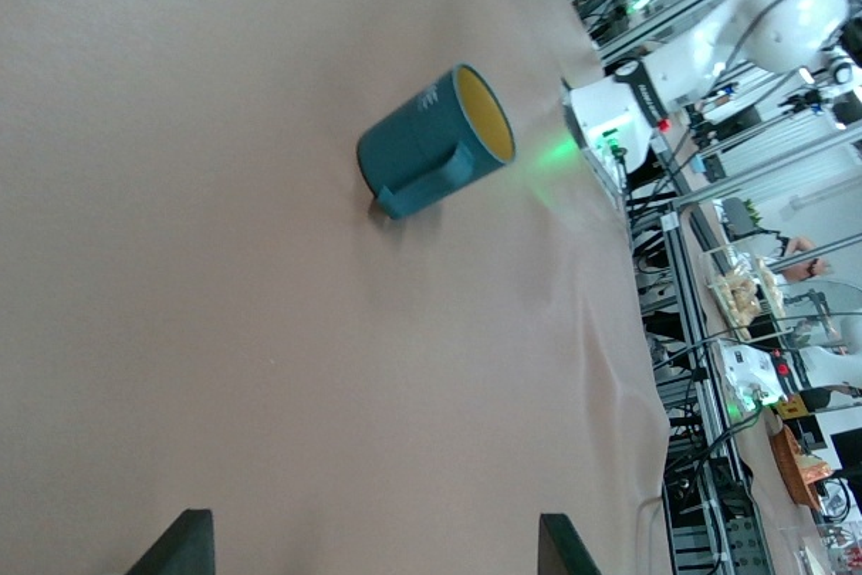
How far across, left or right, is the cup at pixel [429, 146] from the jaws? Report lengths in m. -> 0.022 metres to the right
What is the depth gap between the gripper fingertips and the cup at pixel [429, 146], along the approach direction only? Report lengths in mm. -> 231 millimetres
